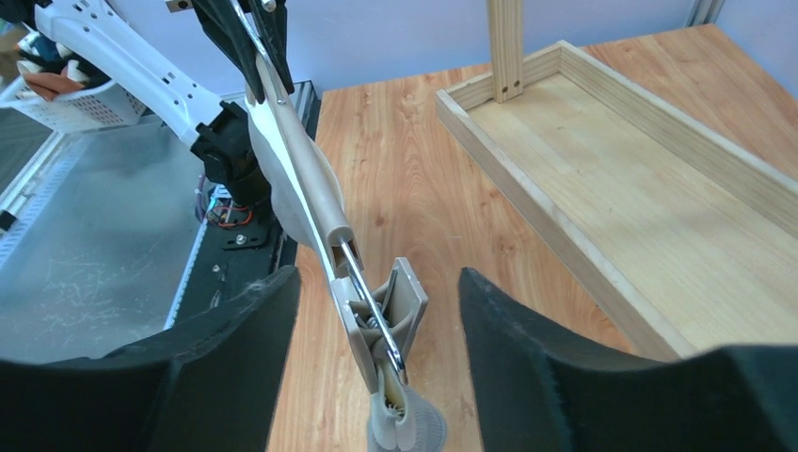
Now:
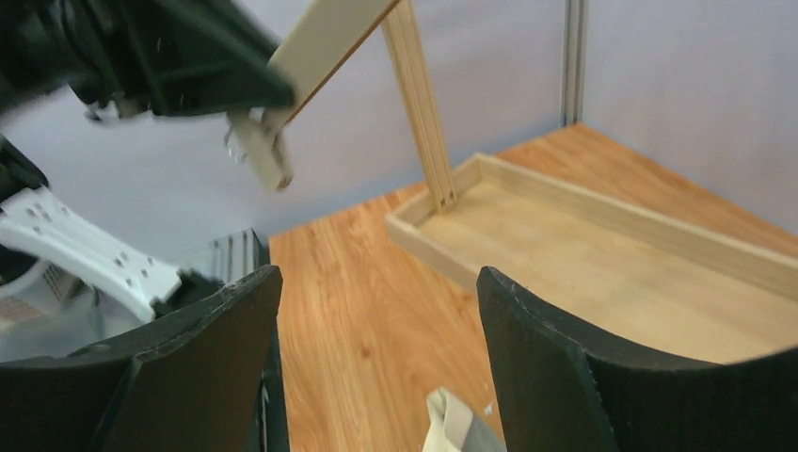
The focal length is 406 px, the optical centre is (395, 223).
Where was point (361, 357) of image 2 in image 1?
[375, 224]
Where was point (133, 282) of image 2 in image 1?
[180, 103]
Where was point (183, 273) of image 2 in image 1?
[225, 105]
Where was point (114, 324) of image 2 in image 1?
[176, 143]
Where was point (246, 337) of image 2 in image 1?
on the gripper
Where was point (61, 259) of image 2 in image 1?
[110, 66]
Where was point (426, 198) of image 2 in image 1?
[487, 81]
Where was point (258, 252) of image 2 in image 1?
[311, 104]
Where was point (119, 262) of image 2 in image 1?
[166, 81]
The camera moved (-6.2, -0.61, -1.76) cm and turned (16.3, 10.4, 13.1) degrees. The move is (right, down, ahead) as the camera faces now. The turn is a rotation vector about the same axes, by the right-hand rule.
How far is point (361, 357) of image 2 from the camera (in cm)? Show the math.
In image 1: (375, 224)
Lens distortion: small
With the camera's turn undone = (375, 224) rotated by (-16.3, -10.4, -13.1) degrees = (312, 358)
Parallax in x = 312 − 361 = -49 px
Pixels from centre = 312 − 395 = -83 px
Depth = (focal length × move right − pixels from centre × move ahead) ÷ parallax = (406 × (-6.2) − (-83) × (-1.76)) ÷ (-49) = (-2517.2 − 146.08) ÷ (-49) = -2663.28 ÷ (-49) = 54.4 cm
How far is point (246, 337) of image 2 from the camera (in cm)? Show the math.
In image 1: it moves with the camera, so can't triangulate
Estimated depth ≈ 11.4 cm
